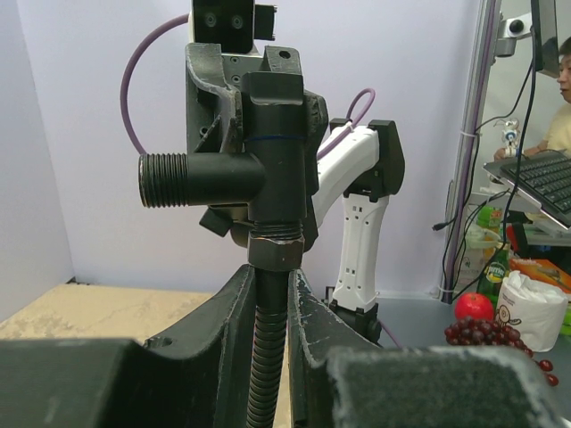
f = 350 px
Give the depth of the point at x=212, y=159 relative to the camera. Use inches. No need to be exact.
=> 5 inches
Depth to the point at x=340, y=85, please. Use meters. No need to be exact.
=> 0.78 meters
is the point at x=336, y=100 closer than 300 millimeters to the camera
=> no
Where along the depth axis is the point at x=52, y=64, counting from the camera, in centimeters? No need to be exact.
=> 83 centimeters
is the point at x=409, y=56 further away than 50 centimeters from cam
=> yes
